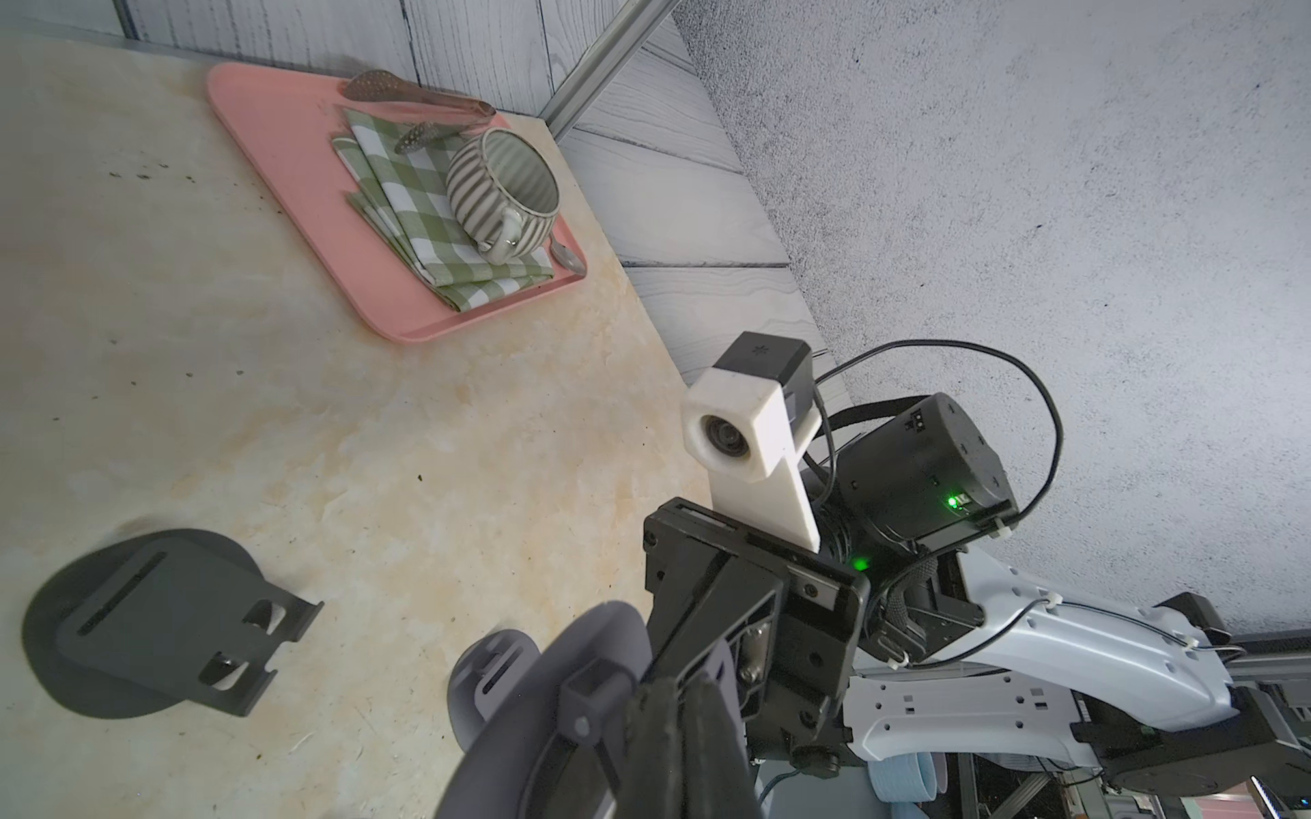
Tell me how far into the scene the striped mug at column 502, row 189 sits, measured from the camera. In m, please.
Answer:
The depth of the striped mug at column 502, row 189 is 0.410m.
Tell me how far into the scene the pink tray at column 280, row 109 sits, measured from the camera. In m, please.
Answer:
The depth of the pink tray at column 280, row 109 is 0.359m.
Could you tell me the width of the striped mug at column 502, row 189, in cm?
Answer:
To fit around the striped mug at column 502, row 189, the fingers should spread 10.7cm.
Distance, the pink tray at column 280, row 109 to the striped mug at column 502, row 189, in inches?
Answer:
A straight line from the pink tray at column 280, row 109 to the striped mug at column 502, row 189 would be 6.6in long.
